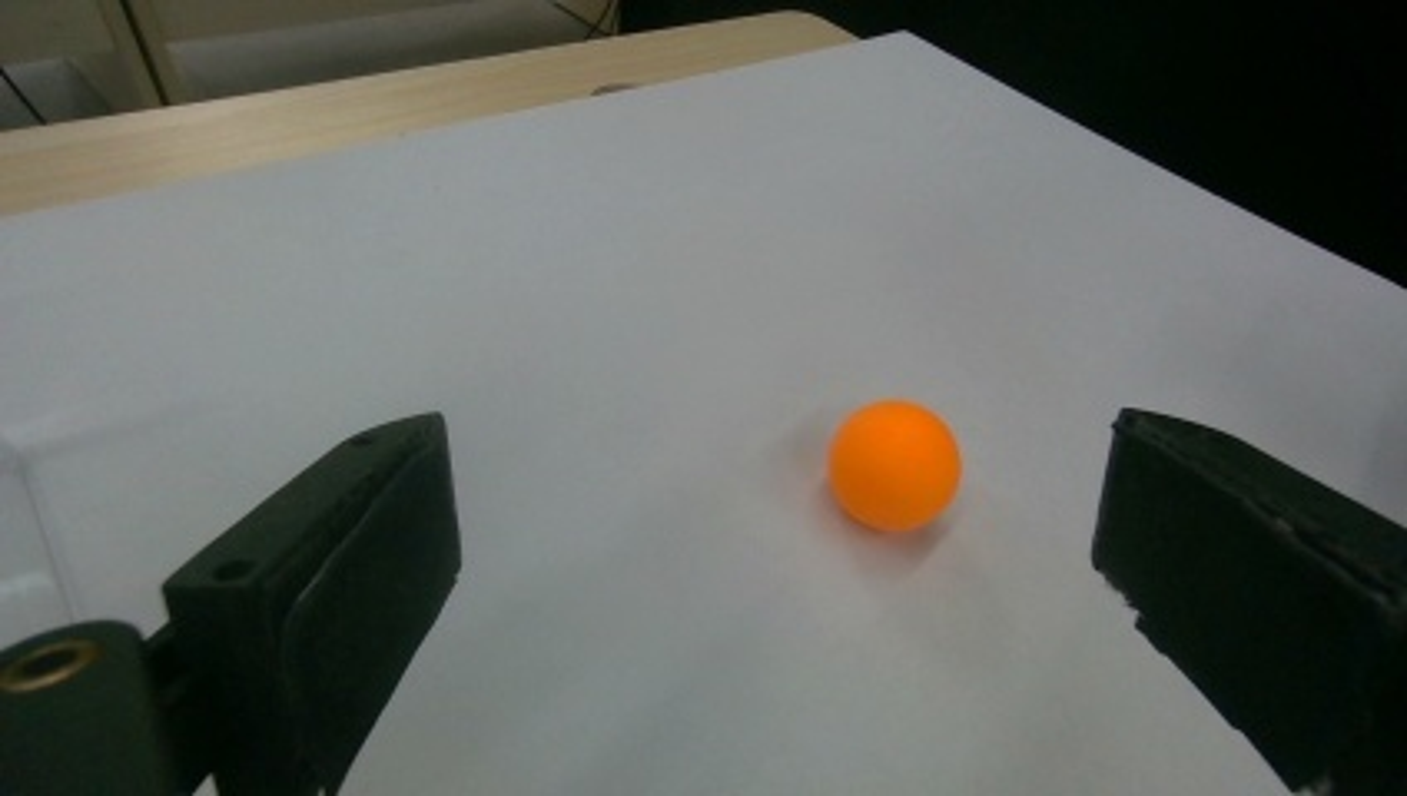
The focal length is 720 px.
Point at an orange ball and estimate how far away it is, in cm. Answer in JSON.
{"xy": [897, 459], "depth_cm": 20.7}
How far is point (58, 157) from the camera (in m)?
0.314
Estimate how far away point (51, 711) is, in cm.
5.3
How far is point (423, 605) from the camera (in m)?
0.081
